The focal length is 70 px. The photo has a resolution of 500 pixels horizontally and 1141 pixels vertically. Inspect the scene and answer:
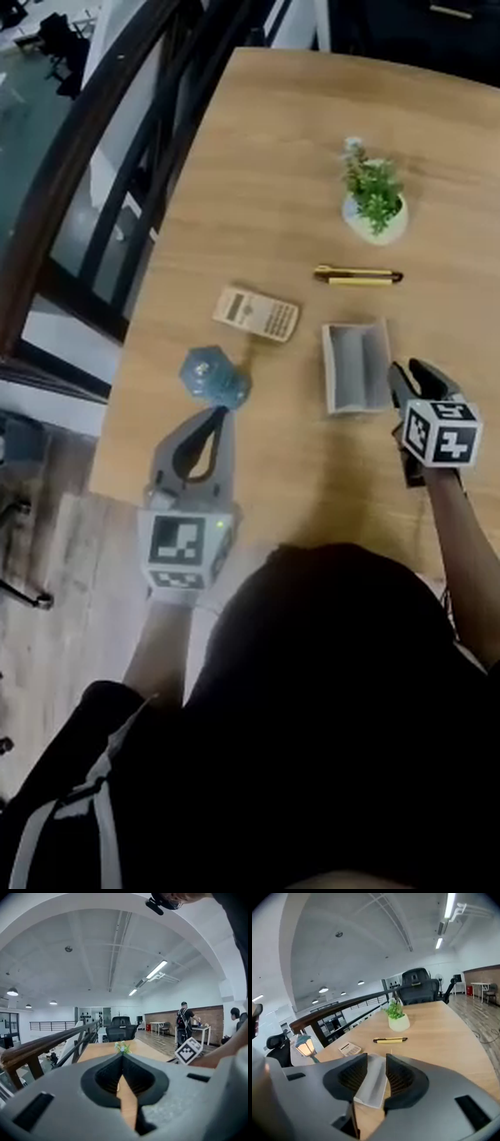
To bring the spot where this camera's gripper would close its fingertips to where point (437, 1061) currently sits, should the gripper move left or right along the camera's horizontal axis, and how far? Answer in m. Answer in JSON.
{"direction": "right", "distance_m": 0.177}

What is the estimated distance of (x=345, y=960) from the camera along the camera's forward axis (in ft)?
10.51

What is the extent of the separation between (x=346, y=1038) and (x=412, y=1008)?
652 millimetres

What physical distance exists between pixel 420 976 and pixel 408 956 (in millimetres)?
4848

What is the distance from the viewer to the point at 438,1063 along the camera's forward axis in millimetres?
144

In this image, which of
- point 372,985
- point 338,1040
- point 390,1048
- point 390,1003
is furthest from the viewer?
point 372,985

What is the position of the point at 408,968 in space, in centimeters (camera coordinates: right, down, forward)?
(214.5, -329.4, 415.2)

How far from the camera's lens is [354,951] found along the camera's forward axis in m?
2.85

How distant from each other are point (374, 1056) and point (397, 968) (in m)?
5.73

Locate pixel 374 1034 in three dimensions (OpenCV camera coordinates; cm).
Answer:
(-0.8, 10.5, 43.9)

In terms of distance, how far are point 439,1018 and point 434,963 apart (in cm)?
542.3

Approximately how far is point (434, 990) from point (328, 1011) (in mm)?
1109

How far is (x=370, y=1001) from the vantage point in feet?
21.23

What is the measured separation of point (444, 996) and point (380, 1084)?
2512mm

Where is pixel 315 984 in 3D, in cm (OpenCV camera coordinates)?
(-411.1, -217.7, 391.1)

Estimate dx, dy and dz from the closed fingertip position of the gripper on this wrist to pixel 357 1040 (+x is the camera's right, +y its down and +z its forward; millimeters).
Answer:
(-110, 88, 321)

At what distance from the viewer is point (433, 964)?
3234 mm

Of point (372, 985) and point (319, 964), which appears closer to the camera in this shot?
point (319, 964)

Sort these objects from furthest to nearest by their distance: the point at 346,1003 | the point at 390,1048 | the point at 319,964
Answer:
the point at 319,964 → the point at 346,1003 → the point at 390,1048

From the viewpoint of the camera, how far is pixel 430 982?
635 millimetres

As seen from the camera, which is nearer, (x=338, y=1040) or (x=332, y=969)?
(x=338, y=1040)

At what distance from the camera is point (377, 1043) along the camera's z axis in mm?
339

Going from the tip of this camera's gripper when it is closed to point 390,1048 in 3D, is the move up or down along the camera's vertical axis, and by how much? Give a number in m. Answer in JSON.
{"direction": "down", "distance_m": 0.074}

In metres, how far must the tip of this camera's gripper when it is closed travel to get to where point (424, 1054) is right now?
0.19

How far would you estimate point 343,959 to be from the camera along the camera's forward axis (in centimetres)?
308.3

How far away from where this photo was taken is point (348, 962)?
3529 mm
